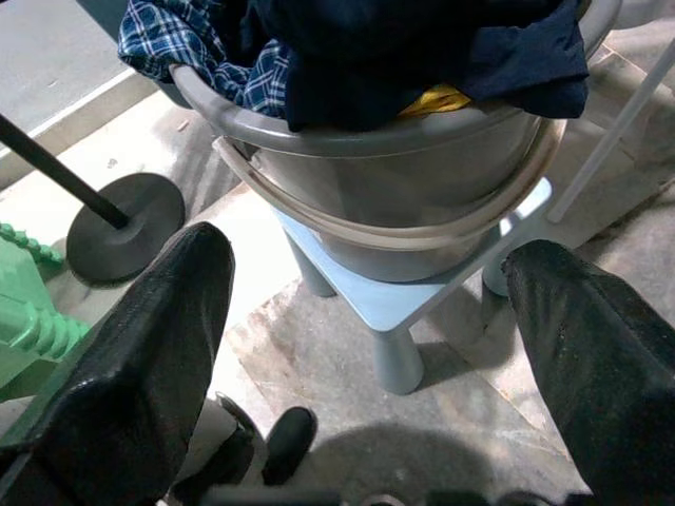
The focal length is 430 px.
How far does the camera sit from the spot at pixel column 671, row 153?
approximately 32 inches
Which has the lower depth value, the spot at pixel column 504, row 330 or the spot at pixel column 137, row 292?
the spot at pixel column 137, row 292
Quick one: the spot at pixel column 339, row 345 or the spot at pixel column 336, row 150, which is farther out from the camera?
the spot at pixel column 339, row 345
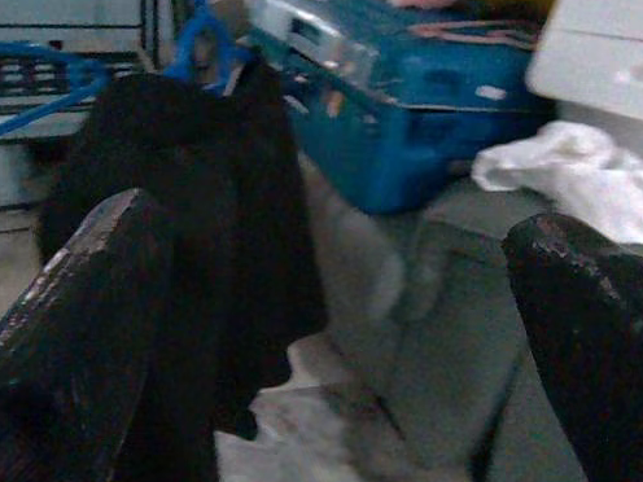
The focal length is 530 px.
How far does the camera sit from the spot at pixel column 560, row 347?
approximately 3 inches
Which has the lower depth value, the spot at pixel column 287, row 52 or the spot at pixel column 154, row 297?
the spot at pixel column 154, row 297
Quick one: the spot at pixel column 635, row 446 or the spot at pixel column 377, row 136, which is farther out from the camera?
the spot at pixel column 377, row 136
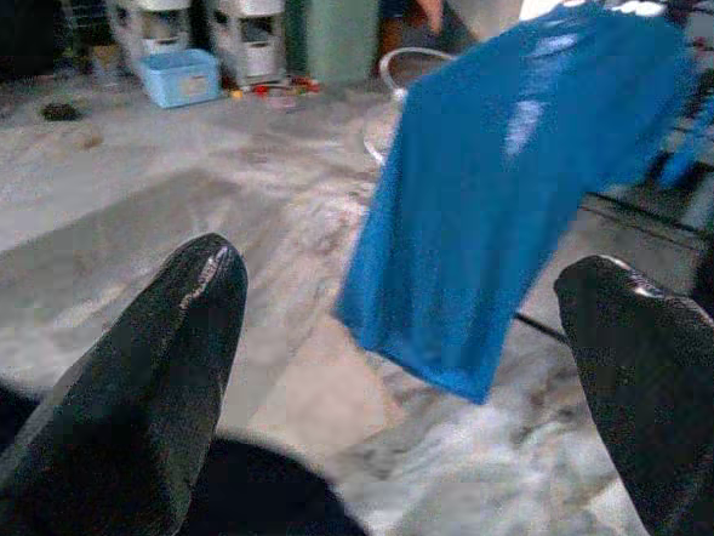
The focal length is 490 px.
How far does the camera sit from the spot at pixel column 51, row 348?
approximately 41 inches
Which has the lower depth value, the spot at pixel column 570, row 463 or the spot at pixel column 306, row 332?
the spot at pixel column 570, row 463
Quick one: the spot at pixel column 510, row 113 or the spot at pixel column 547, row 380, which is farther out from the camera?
the spot at pixel column 547, row 380
